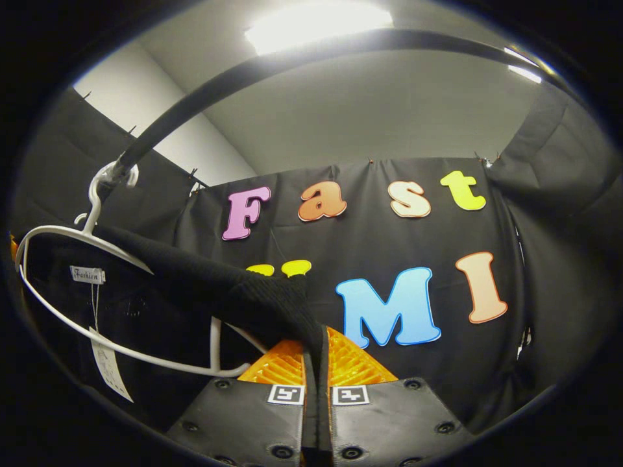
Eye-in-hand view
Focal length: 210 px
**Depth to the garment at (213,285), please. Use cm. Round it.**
11 centimetres

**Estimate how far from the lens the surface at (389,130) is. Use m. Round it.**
1.91 metres

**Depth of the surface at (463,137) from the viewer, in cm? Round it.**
172 centimetres

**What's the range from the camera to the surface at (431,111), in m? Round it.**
1.54 metres

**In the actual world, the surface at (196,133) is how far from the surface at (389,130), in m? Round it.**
2.12 metres

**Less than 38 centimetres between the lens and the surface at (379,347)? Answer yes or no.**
no

